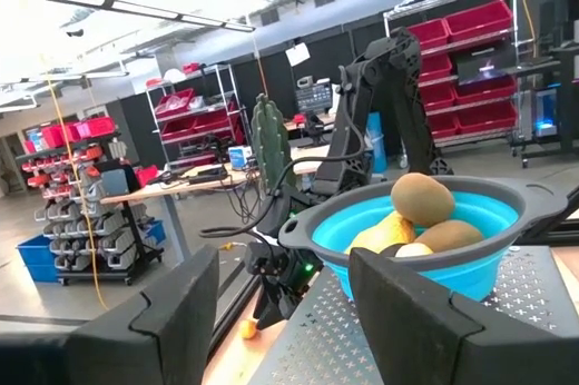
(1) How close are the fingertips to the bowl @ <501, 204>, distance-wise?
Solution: 30.9 cm.
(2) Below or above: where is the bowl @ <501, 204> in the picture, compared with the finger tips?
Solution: Above.
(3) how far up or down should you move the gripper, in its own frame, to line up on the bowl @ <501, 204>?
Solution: Down: 5.7 cm.
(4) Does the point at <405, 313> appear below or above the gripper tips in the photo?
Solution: Below.
